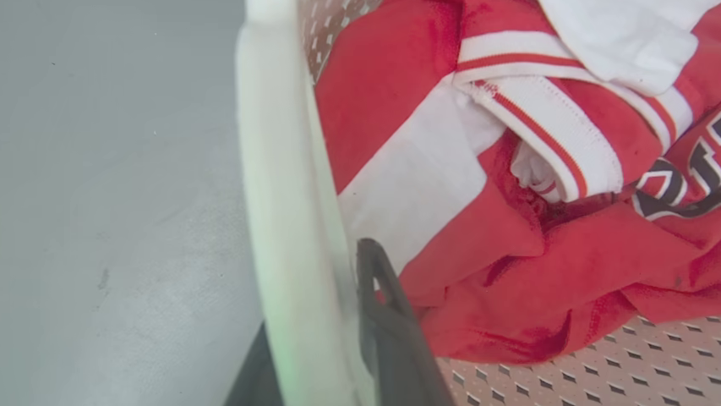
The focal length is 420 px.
Estimate the distance that separates the point at (104, 13) and the point at (84, 299). (in centimeters)

18.7 cm.

How far does the point at (84, 299) lie from the point of view of this shot? (in centimeters)

27.0 cm.

What's the depth of the point at (142, 228) in this frame? (in centimeters)

27.5 cm.

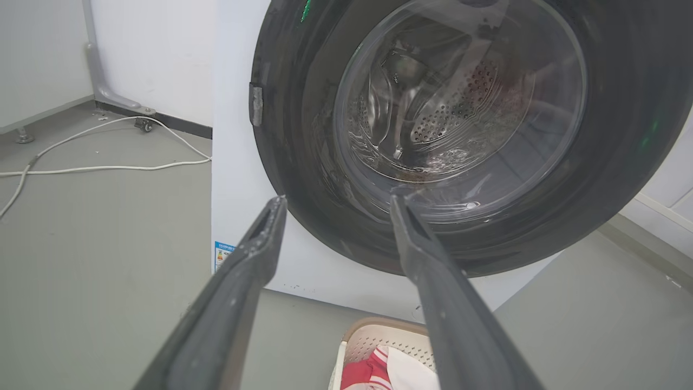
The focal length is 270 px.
Estimate the distance that separates the point at (265, 368) and the point at (194, 98). (in centimeters)

91.9 cm.

How far does the point at (475, 223) lie from the point of view of this shot? (in centimeters)

40.4 cm.

What's the depth of the point at (194, 98) in this frame? (in centimeters)

97.1 cm.

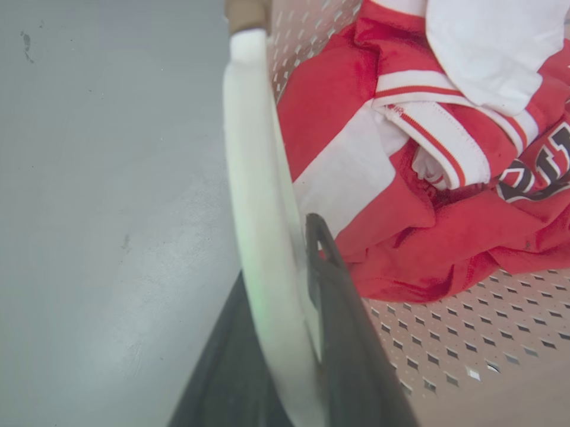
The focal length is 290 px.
Estimate the distance that separates the point at (427, 95) and the point at (27, 344). (in centimeters)

58.5 cm.

How far does the point at (27, 344) lie from the point of view of this shot? (in centimeters)

42.6 cm.

What's the depth of the point at (25, 272) in this frame? (in centimeters)

41.5 cm.

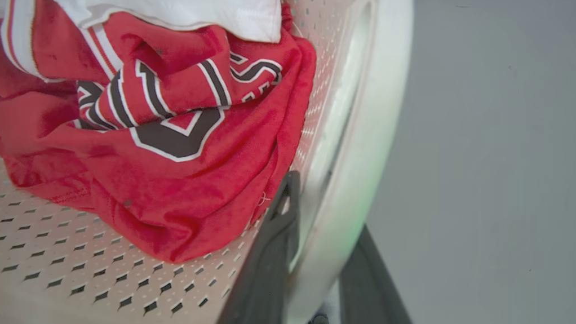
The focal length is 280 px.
Estimate the distance that separates the point at (23, 5) and the point at (213, 160). (in centimeters)

14.8 cm.

How far does the point at (10, 103) lie from the point of view of this shot? (in centimeters)

19.6 cm.

What's the depth of the point at (66, 67) in this frame? (in centimeters)

18.8 cm.

